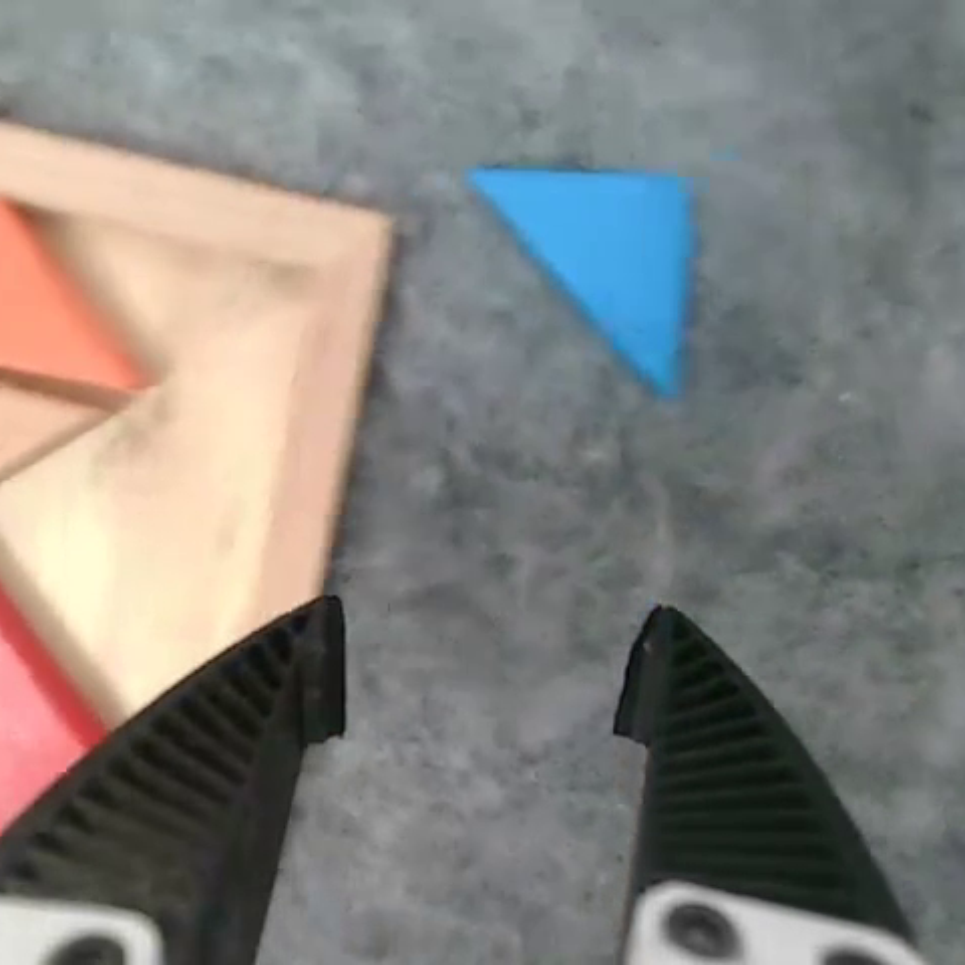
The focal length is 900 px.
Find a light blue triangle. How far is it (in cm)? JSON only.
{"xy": [608, 250], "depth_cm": 14.2}
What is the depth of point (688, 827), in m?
0.087
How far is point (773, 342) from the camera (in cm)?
15.2
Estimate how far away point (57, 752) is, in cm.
14.5
